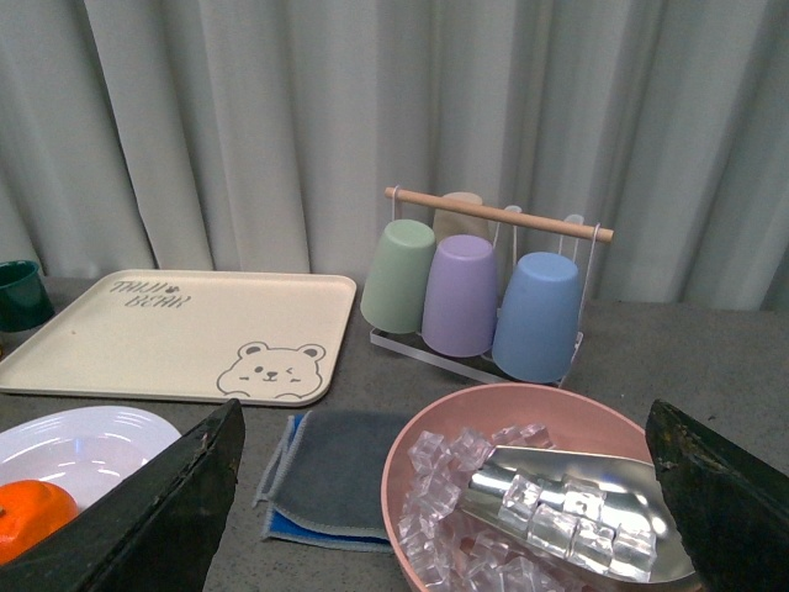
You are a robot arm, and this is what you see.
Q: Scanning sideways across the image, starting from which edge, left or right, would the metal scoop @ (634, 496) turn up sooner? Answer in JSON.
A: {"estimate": "right"}
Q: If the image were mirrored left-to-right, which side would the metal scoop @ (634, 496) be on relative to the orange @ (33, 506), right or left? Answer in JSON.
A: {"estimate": "left"}
